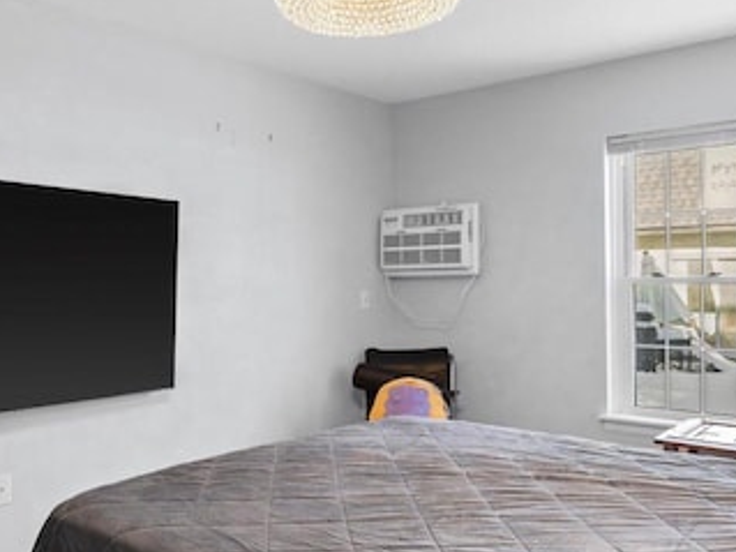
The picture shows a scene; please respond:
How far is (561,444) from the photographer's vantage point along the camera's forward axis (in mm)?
2524

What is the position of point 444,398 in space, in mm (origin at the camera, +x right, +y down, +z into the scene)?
(433, 715, 4326)

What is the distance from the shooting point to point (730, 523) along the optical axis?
1745 mm

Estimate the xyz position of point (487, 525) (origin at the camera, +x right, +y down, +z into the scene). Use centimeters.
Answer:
(27, 57, 171)

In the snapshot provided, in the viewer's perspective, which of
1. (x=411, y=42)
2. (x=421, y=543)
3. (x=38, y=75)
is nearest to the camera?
(x=421, y=543)

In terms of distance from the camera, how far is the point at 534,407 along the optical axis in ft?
14.3

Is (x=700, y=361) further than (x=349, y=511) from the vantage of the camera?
Yes

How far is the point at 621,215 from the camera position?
422cm

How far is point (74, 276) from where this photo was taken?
10.00ft

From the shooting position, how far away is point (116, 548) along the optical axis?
1.64 m

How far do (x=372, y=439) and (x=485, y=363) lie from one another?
2.09 metres

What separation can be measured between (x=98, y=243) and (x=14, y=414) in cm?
80

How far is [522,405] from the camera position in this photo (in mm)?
4412

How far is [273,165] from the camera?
415 cm

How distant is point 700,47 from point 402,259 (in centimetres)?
202

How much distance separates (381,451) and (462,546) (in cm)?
84

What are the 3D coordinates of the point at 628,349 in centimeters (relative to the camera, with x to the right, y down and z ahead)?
(144, 41, 420)

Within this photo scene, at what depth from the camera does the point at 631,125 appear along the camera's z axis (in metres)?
4.06

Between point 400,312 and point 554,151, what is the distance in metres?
1.44

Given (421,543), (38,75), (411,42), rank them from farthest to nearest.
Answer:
(411,42)
(38,75)
(421,543)

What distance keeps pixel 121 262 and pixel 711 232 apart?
9.84ft

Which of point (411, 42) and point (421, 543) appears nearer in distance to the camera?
point (421, 543)

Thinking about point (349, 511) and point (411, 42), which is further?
point (411, 42)
